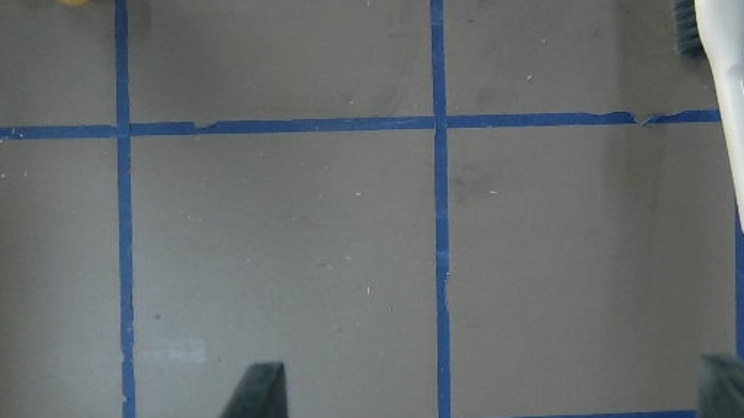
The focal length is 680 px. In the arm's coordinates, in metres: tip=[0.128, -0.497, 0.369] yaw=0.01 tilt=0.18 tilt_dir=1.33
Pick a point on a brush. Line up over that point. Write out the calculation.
Brush: at (725, 28)
Going straight down, the gripper lands at: (437, 236)
Offset right in the picture ≈ 0.201 m
Offset up in the picture ≈ 0.146 m
Picture right, in the arm's axes = (cos(yaw), sin(yaw)) = (cos(0.01), sin(0.01)) = (1.000, 0.010)
Picture up, in the arm's axes = (-sin(yaw), cos(yaw)) = (-0.010, 1.000)
Move = offset right · picture right + offset up · picture up = 0.201 · (1.000, 0.010) + 0.146 · (-0.010, 1.000) = (0.200, 0.148) m
Goal = tip + move = (0.128, -0.497) + (0.200, 0.148) = (0.328, -0.349) m
Length of the move = √(0.200² + 0.148²) = 0.249 m
Lined up to begin with (within 0.02 m)? 0.249 ≥ 0.02, so no
